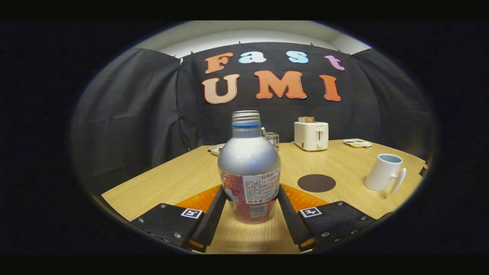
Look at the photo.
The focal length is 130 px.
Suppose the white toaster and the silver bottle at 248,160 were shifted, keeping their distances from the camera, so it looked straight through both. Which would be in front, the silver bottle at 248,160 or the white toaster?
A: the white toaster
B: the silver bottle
B: the silver bottle
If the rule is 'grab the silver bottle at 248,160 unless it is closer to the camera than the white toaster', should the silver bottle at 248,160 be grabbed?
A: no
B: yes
A: no
